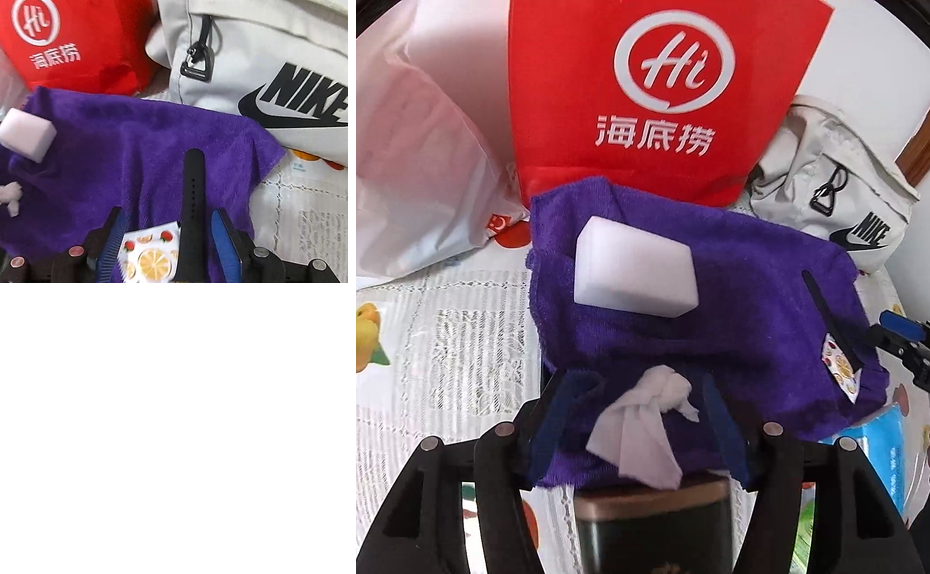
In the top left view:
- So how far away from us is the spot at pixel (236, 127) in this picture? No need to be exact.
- ~0.19 meters
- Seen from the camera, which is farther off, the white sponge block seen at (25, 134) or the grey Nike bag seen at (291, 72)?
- the white sponge block
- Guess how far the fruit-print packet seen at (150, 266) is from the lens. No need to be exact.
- ~0.14 meters
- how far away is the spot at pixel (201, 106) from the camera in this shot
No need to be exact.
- ~0.22 meters
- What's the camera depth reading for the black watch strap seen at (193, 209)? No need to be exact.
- ~0.18 meters
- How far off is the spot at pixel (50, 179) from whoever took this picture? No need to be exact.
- ~0.20 meters
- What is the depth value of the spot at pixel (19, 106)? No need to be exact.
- ~0.31 meters
